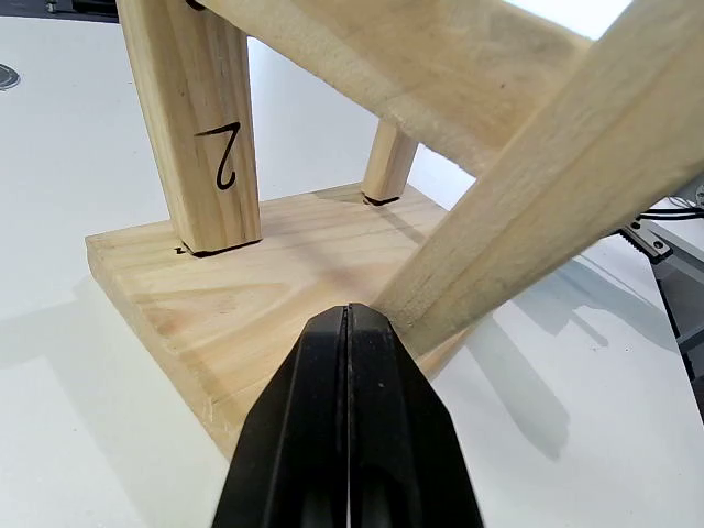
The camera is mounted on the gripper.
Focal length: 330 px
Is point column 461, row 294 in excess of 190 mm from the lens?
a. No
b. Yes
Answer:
a
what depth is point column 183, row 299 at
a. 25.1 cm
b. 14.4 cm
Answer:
b
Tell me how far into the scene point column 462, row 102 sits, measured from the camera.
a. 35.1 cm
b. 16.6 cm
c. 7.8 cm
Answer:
c
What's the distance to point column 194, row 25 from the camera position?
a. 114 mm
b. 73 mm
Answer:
a
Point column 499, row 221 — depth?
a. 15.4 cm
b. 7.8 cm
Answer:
b
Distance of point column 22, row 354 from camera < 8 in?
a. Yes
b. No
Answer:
a
